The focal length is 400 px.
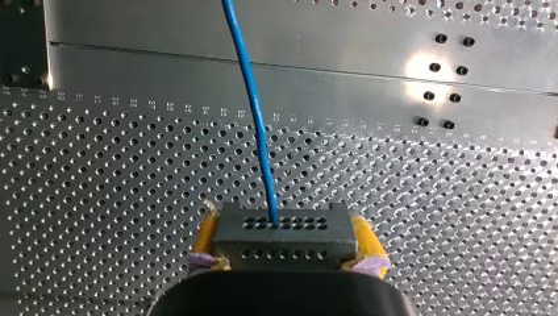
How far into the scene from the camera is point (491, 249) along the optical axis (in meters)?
0.503

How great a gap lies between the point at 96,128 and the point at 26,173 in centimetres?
10.4

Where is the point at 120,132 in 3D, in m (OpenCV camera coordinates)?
(-0.182, -0.042, 0.453)

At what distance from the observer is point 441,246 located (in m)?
0.503

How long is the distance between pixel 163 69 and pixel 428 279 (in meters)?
0.415

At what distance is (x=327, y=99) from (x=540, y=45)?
23.5 cm

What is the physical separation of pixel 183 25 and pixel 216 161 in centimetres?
15.1

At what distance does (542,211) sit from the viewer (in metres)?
0.491

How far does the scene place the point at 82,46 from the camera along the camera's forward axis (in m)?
0.426

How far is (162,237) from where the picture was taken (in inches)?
19.46

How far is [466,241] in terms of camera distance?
19.70 inches

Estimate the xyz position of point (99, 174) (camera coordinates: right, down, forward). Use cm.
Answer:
(-21.4, 0.6, 46.9)

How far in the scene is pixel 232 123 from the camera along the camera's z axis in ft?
1.479

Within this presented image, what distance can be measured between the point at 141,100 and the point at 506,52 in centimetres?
40.1

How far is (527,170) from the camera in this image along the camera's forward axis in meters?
0.471

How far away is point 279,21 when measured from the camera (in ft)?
1.370

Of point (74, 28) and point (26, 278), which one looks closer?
point (74, 28)

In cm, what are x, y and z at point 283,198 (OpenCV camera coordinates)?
(0.4, 3.5, 48.0)

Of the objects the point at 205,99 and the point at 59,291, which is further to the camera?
the point at 59,291

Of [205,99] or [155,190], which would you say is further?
[155,190]

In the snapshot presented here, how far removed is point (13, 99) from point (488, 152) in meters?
0.542
